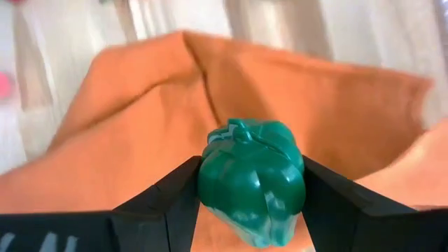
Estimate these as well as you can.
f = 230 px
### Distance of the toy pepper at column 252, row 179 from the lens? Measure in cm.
7.9 cm

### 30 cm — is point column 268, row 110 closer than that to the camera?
yes

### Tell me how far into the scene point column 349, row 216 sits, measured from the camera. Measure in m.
0.063 m

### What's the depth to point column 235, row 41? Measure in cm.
19.8 cm

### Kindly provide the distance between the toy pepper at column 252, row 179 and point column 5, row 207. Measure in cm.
22.1 cm

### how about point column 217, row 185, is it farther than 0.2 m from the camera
no

